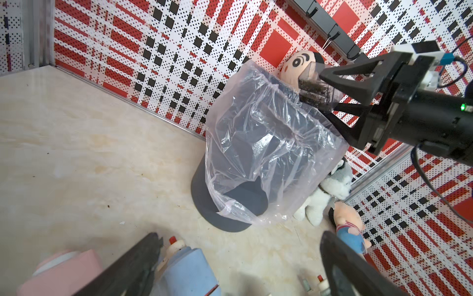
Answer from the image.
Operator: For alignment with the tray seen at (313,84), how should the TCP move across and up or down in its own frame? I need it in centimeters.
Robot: It's 11.2 cm right and 5.2 cm up in the gripper's frame.
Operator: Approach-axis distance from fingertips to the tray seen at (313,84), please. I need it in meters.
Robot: I'd say 0.199 m.
